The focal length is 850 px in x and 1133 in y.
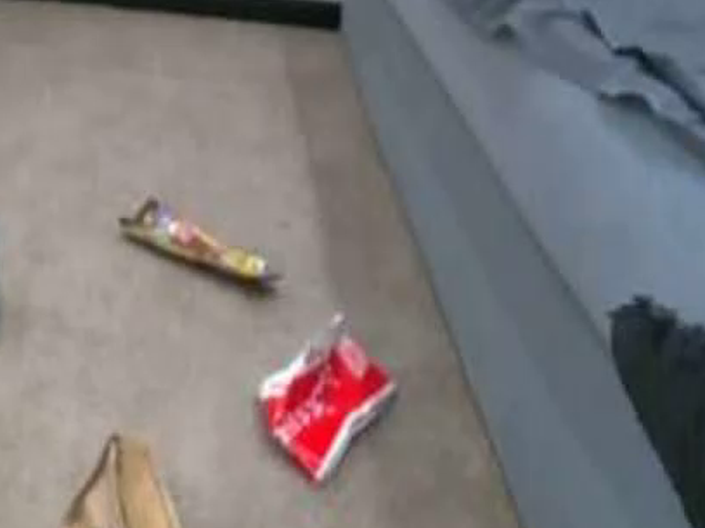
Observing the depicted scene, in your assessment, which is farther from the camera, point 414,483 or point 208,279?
point 208,279

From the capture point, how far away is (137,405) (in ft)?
2.55

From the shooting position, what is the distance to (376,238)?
1.14m

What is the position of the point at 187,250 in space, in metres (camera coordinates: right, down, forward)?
(-0.200, -0.013, 1.001)

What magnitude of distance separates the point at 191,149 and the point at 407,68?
33.5 centimetres

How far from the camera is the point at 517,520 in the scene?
0.76 meters

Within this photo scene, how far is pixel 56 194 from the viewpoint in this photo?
108.0cm

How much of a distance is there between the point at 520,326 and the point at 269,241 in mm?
416

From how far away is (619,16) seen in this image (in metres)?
0.71

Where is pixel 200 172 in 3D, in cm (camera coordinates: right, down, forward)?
(-22.5, -10.1, 121.6)

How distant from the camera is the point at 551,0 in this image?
745 millimetres

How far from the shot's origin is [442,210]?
996 mm

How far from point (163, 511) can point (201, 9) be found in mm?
1331

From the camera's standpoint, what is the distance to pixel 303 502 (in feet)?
2.39

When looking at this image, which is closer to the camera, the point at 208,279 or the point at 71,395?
the point at 71,395

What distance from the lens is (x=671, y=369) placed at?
0.12 metres

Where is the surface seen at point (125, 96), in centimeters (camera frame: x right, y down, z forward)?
(-38.7, -21.6, 139.8)

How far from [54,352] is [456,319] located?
1.411ft

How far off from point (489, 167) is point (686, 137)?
310mm

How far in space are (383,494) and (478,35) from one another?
0.34 metres
